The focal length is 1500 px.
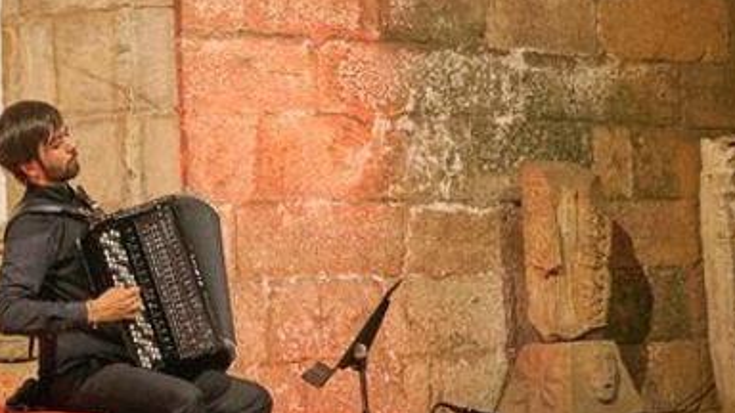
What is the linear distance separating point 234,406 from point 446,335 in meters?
2.61

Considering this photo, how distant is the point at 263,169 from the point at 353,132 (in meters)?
0.47

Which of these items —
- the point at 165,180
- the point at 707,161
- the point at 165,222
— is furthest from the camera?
the point at 707,161

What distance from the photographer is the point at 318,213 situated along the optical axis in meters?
6.33

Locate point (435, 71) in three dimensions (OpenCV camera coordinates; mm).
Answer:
(295, -594, 6689)

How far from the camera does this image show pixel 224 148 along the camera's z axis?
6.11m

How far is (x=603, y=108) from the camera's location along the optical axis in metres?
7.21

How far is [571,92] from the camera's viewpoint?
7097mm

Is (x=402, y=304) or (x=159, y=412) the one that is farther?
(x=402, y=304)

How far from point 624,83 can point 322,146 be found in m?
1.71

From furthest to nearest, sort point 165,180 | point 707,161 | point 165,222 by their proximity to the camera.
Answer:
point 707,161 > point 165,180 > point 165,222

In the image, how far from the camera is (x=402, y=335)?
651 cm

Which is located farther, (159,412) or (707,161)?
(707,161)

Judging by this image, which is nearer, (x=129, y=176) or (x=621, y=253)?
(x=129, y=176)

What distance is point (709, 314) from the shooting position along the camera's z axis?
7.20 metres

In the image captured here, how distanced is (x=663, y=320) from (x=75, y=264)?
399cm

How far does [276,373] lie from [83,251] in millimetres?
2391

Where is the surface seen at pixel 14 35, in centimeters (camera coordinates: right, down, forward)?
(-146, -71, 610)

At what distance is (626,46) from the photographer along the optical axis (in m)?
7.29

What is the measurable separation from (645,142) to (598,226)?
3.28 feet

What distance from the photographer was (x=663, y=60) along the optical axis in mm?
7421

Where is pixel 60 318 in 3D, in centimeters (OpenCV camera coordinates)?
(-79, 29, 384)

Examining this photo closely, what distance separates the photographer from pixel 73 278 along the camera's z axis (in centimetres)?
406
